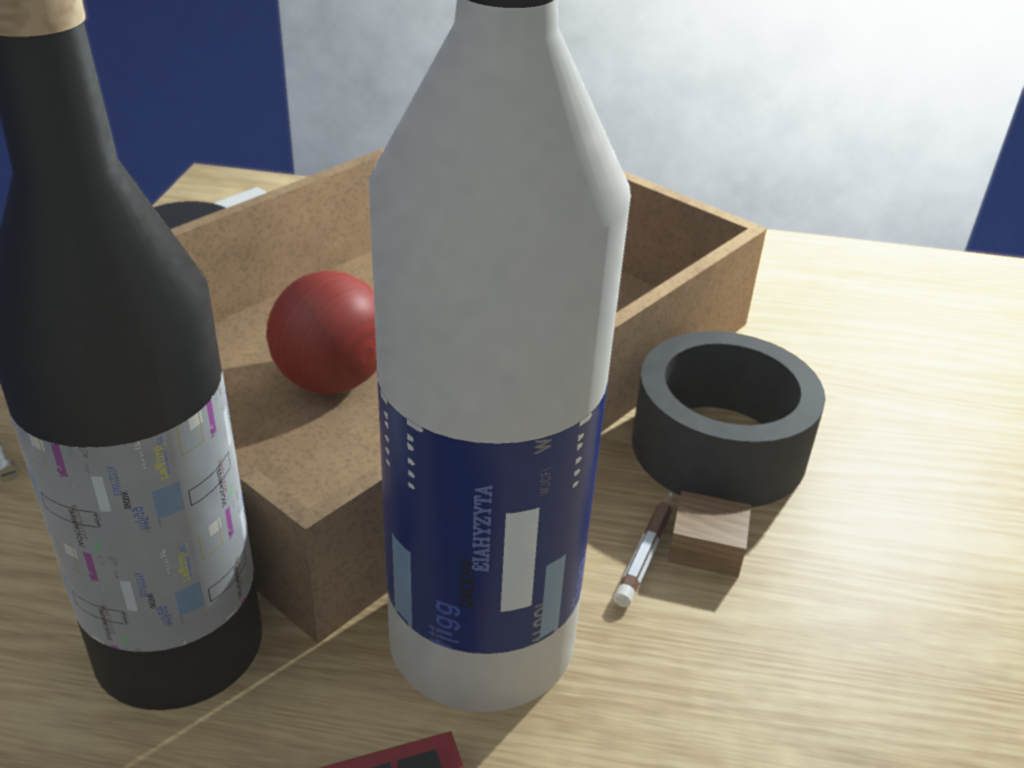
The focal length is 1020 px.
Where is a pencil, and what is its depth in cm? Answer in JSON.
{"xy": [643, 553], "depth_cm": 51.8}
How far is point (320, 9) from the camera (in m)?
1.04
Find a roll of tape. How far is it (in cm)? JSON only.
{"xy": [736, 387], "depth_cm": 61.8}
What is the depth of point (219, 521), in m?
0.40
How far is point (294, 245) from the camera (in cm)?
69.9
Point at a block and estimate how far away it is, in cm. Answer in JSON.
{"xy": [710, 534], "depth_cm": 51.3}
